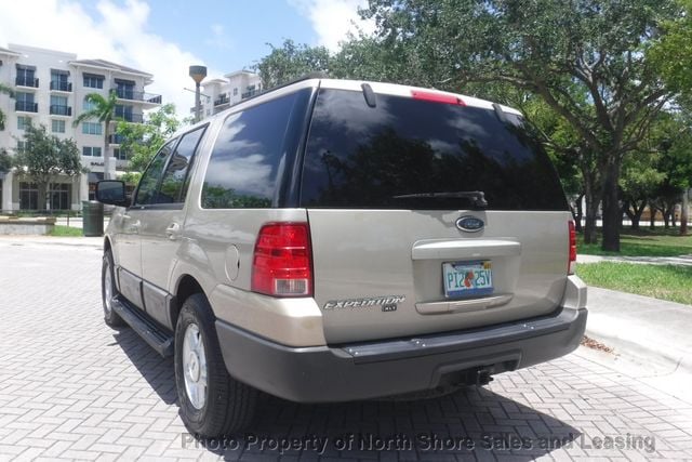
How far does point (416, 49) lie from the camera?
15.3 metres

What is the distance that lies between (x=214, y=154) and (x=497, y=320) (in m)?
2.09

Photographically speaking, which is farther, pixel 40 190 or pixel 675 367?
pixel 40 190

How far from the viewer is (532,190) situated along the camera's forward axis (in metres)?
3.66

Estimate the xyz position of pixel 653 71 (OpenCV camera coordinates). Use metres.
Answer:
(8.28, -4.28, 15.45)

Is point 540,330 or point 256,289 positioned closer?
point 256,289

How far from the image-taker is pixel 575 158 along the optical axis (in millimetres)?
29281

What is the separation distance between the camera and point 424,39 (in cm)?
1530

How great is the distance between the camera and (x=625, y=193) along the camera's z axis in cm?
3931

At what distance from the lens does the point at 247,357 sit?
9.57 feet

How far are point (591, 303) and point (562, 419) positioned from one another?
3.98 metres

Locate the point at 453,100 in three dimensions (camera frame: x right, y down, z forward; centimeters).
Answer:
(66, -80, 351)

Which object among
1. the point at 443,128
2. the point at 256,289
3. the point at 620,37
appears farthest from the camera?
the point at 620,37

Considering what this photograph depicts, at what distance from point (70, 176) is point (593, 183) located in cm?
4674

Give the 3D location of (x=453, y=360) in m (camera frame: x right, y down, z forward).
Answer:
(0.57, 0.69, 3.03)

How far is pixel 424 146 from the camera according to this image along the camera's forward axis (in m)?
3.25

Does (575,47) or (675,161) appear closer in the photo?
(575,47)

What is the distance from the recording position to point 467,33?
1447cm

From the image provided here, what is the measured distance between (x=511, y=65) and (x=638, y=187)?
2593cm

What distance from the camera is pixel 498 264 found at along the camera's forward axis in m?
3.38

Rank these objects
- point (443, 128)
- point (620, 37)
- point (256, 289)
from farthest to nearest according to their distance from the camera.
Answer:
point (620, 37) > point (443, 128) > point (256, 289)

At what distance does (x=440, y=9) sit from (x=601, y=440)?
535 inches

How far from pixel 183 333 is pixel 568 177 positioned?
112 feet
